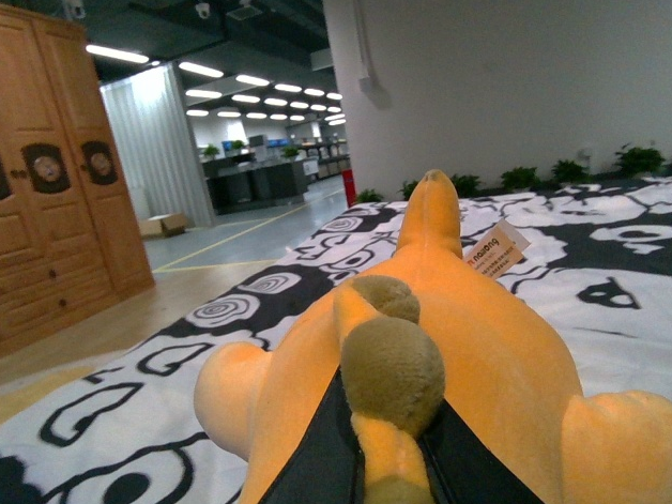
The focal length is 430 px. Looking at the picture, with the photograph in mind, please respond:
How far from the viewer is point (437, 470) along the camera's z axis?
6.1 centimetres

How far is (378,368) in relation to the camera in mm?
71

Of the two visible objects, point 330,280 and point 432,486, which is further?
point 330,280

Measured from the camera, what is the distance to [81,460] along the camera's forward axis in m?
0.38

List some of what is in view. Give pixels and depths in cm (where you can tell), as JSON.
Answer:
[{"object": "orange-yellow plush animal", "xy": [475, 350], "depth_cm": 12.5}, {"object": "wooden wardrobe", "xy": [52, 178]}]

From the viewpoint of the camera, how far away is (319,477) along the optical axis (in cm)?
5.8

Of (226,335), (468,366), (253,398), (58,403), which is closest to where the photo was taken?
(468,366)

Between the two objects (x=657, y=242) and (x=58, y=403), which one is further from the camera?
(x=657, y=242)

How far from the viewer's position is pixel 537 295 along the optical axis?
56.8 cm

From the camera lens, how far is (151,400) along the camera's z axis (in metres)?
0.46

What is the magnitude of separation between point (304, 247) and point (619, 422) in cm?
101.5

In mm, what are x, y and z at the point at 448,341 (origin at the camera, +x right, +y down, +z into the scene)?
(33, 26, 123)

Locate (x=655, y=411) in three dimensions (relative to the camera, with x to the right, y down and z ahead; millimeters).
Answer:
(111, 55, 146)

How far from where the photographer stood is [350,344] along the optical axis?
0.249 feet

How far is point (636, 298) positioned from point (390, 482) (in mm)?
560

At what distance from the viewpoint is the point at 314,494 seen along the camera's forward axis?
0.184ft

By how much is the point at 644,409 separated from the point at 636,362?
0.28 meters
